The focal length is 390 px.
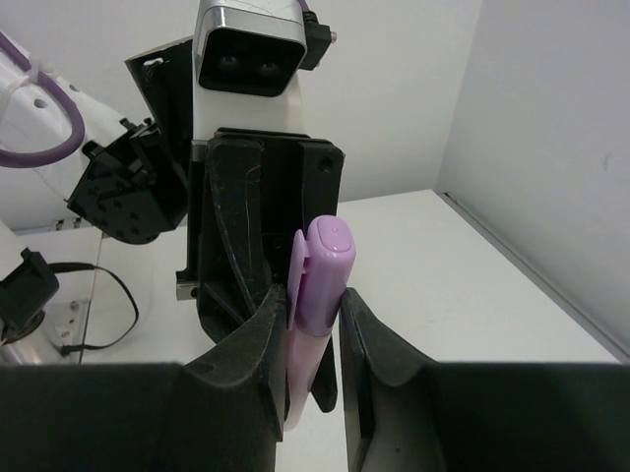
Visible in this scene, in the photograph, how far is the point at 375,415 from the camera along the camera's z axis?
6.8 cm

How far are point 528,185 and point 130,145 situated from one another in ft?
2.334

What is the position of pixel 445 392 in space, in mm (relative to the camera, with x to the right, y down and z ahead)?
(13, 16, 40)

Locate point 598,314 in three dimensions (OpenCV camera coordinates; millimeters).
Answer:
(449, 122, 618)

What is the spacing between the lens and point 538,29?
666 millimetres

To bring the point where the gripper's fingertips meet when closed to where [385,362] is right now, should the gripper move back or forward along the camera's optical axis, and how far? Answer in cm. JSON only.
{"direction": "back", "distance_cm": 6.9}

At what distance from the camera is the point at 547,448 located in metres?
0.030

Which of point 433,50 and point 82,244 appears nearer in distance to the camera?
point 82,244

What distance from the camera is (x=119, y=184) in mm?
261

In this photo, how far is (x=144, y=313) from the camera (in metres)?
0.548

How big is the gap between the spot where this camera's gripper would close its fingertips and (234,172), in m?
0.062

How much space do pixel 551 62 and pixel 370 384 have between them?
771mm

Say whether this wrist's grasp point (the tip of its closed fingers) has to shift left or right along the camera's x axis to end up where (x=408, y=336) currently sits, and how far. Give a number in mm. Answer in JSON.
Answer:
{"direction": "right", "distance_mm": 122}

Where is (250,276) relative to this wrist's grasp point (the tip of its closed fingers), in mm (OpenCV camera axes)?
(-26, -8, 9)

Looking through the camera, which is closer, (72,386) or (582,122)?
(72,386)

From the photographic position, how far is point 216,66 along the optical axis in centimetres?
16.6

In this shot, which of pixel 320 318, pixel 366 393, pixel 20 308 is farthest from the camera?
pixel 20 308

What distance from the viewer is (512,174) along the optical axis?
30.35 inches

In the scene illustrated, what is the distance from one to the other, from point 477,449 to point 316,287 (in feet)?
0.285

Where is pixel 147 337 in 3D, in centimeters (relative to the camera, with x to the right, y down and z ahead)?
(-23.1, 13.3, 51.6)

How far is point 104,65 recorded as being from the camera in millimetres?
641

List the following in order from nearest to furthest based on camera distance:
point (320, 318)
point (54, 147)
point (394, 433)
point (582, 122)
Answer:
point (394, 433), point (320, 318), point (54, 147), point (582, 122)

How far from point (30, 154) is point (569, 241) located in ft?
2.468

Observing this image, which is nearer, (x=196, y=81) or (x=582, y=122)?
(x=196, y=81)

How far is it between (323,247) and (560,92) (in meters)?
0.714

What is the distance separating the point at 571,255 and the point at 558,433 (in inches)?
29.95

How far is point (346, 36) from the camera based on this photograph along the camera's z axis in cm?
73.5
